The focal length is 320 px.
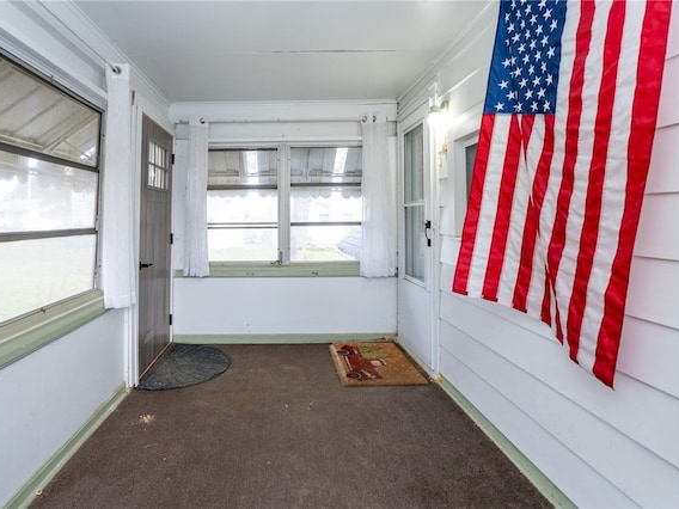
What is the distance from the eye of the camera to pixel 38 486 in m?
1.54

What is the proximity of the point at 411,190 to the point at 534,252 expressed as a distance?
1863mm

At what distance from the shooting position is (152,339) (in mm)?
2934

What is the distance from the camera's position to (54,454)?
5.48ft

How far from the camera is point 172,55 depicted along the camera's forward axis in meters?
2.48

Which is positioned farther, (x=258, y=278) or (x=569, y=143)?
(x=258, y=278)

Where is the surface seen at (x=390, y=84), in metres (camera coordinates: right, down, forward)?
(0.49, -1.66, 3.10)

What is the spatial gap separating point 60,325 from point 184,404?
3.26 feet

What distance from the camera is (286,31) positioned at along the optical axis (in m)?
2.20

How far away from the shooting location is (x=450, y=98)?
247 centimetres

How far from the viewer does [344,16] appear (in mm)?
2051

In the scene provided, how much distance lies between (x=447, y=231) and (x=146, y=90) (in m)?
2.97

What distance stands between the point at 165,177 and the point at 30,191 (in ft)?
5.43

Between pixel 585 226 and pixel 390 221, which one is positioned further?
pixel 390 221

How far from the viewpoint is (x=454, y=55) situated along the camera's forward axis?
7.81 feet

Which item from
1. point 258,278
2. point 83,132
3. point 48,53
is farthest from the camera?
point 258,278

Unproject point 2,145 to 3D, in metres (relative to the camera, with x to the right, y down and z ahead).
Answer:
(-1.62, -0.52, 1.46)

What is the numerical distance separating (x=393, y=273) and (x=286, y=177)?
1605 millimetres

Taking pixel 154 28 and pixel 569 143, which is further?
pixel 154 28

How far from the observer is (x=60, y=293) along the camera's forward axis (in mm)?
1881

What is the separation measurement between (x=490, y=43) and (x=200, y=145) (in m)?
2.75

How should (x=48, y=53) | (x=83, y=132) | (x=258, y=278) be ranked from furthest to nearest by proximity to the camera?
(x=258, y=278) > (x=83, y=132) > (x=48, y=53)

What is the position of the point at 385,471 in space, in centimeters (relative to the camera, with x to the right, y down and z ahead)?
(24, 117, 171)
